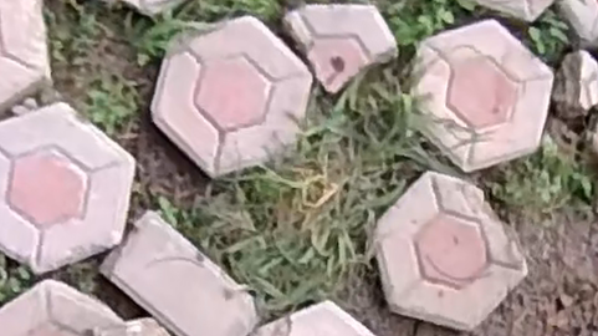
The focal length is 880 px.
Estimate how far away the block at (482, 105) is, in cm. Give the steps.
Edges: (482, 20), (482, 170)
Real size ≈ 21.0 cm
Apparent size = 170 − 20 = 150 px
Depth = focal length × real size ÷ apparent size = 880 × 21.0 ÷ 150 = 123.2 cm
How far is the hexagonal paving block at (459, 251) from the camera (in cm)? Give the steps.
Edges: (390, 310), (492, 209)
Real size ≈ 19.9 cm
Apparent size = √((492 − 390)² + (310 − 209)²) = 144 px
Depth = focal length × real size ÷ apparent size = 880 × 19.9 ÷ 144 = 121.6 cm
